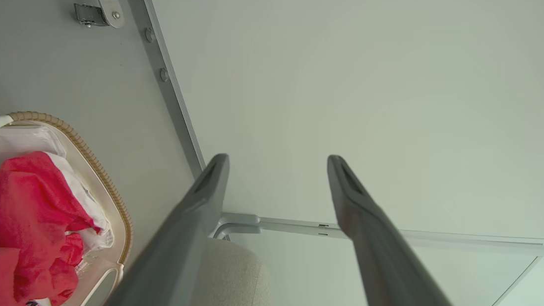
Which is nearest the camera out of the spot at pixel (159,66) and the clothing near (8,216)?
Answer: the clothing near (8,216)
Please tell me the depth of the spot at pixel (222,89) as seen from the camera. (Unit: millimetres)
Answer: 643 millimeters
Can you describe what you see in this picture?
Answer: My open gripper is in front of a large pale panel with a metal frame, and there is a basket-like container of red and white fabric at the left.
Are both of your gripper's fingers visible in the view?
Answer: Yes, both gripper fingers are visible.
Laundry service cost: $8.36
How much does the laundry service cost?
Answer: The laundry service costs $8.36.
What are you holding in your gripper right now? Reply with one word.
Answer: Nothing
